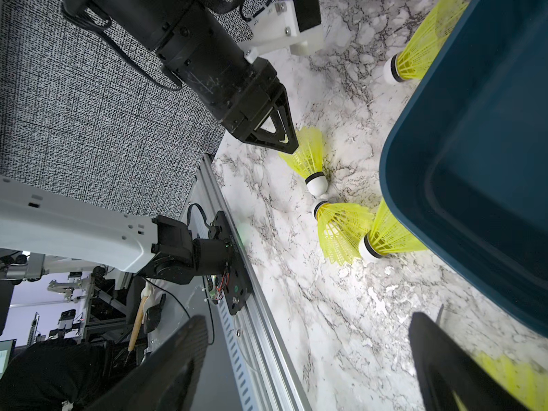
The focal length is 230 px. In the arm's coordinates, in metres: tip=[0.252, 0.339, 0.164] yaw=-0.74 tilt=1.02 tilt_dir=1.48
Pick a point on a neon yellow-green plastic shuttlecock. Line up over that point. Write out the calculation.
Neon yellow-green plastic shuttlecock: pixel (409, 64)
Going straight down, the gripper lands at: (430, 301)
Offset right in the image ≈ 0.021 m (as if seen from straight overhead; perspective puts the point's pixel left of the landing spot)
Offset up in the image ≈ 0.194 m
Image right, in the arm's axes = (cos(yaw), sin(yaw)) = (cos(-0.74), sin(-0.74)) = (0.738, -0.674)
Image up, in the arm's axes = (-sin(yaw), cos(yaw)) = (0.674, 0.738)
Move = offset right × image right + offset up × image up = 0.021 × (0.738, -0.674) + 0.194 × (0.674, 0.738) = (0.146, 0.129) m
New position = tip + move = (0.252, 0.339) + (0.146, 0.129) = (0.398, 0.468) m
Distance to move = √(0.146² + 0.129²) = 0.195 m
Lined up already (within 0.02 m)? 0.195 ≥ 0.02, so no
